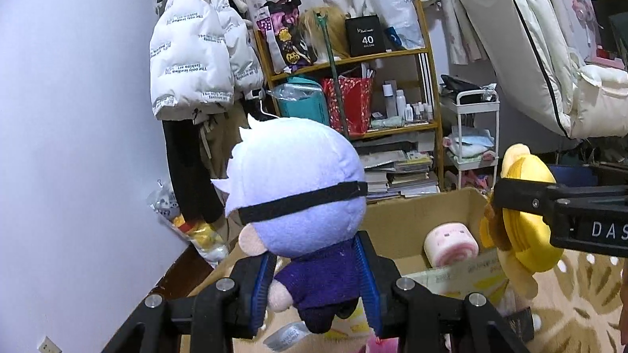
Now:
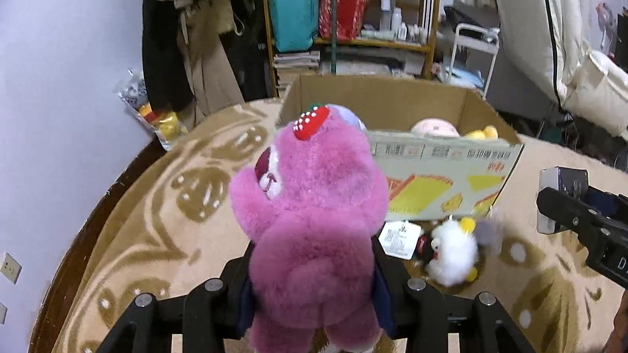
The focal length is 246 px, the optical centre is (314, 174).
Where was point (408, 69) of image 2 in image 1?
[422, 149]
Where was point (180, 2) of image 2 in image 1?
[198, 119]
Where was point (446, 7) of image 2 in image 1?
[443, 76]
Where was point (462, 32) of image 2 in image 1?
[462, 101]
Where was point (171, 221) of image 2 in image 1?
hidden
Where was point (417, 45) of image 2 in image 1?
[425, 123]
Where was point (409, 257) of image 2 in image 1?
out of view
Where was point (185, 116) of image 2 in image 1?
[219, 226]
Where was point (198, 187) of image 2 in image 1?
hidden
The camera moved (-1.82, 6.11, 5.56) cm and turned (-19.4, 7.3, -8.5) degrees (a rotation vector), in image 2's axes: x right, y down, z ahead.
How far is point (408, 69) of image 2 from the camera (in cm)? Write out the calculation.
Same point in image 1: (422, 149)
Lens distortion: too large to triangulate
Depth by eye ≈ 98.0 cm
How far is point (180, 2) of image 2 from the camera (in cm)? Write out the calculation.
Same point in image 1: (198, 119)
Lens distortion: too large to triangulate
Depth by eye ≈ 60.1 cm
